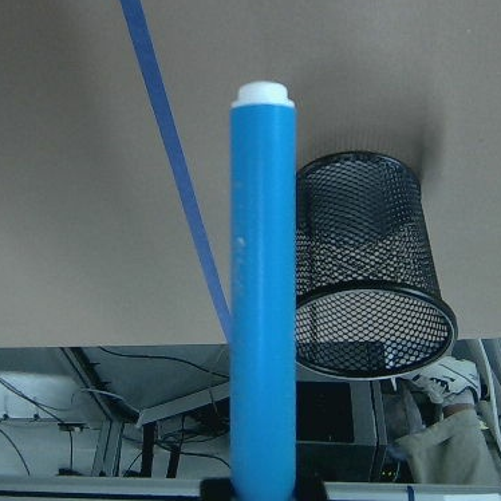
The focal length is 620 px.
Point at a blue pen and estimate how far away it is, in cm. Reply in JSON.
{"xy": [263, 111], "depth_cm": 12.4}
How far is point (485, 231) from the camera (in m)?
0.39
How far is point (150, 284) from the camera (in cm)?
48.2
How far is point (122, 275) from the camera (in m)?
0.48
